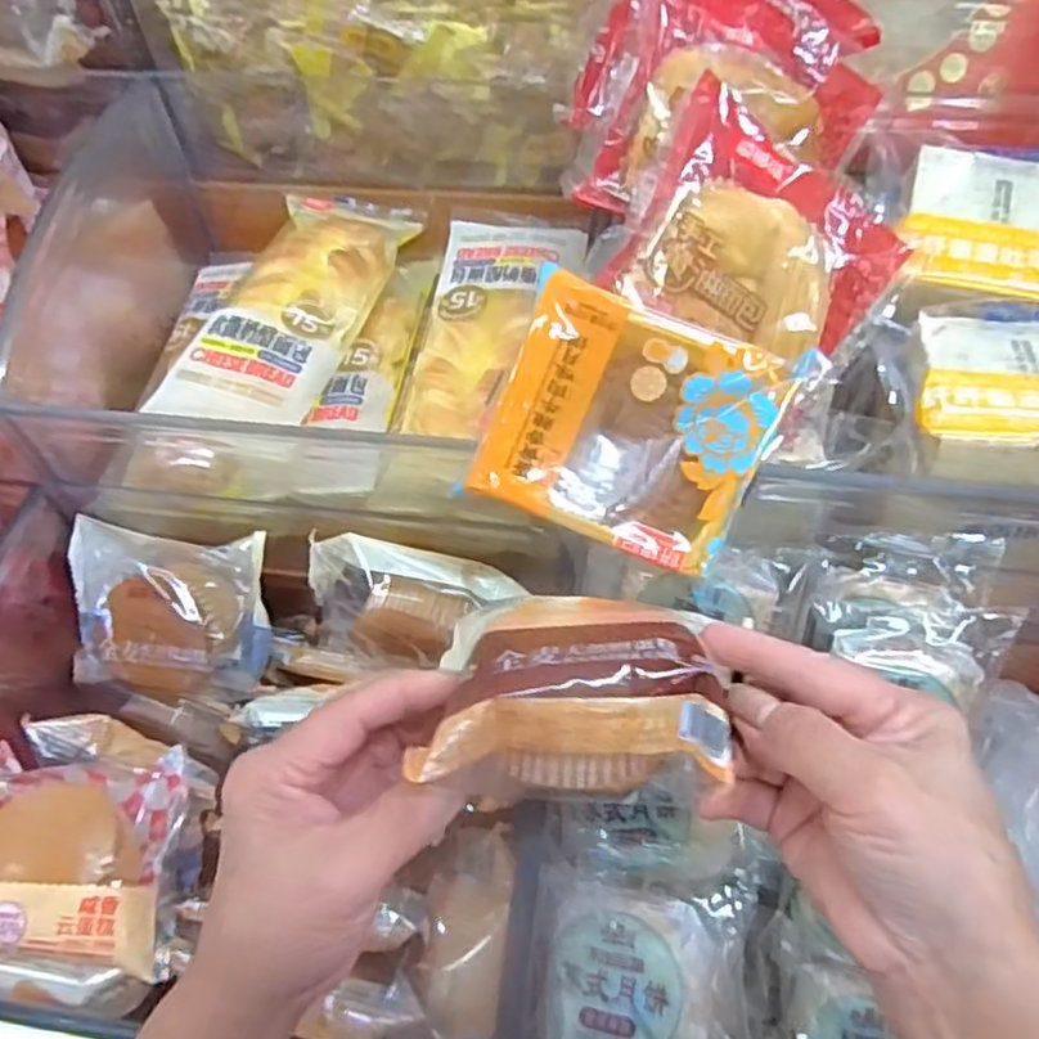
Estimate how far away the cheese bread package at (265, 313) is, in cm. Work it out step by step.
Edges: (142, 411), (420, 219)
Physical size ≈ 21.5 cm
Size in pixels = sqrt((420 - 142)^2 + (411 - 219)^2) = 338 px
Focal length ≈ 840 px
Depth = focal length * physical size / size in pixels = 840 * 21.5 / 338 = 53.4 cm
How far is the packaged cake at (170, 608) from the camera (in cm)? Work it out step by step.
Edges: (76, 609), (266, 609)
Physical size ≈ 10.9 cm
Size in pixels = 266 - 76 = 190 px
Depth = focal length * physical size / size in pixels = 840 * 10.9 / 190 = 48.2 cm
